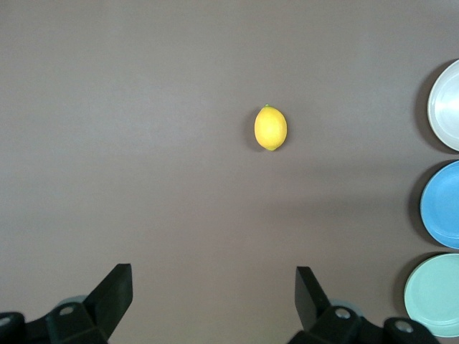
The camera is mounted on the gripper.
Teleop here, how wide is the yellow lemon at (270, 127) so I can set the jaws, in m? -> The yellow lemon at (270, 127): about 0.071 meters.
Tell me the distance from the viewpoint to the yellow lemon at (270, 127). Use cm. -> 55.2 centimeters, roughly.
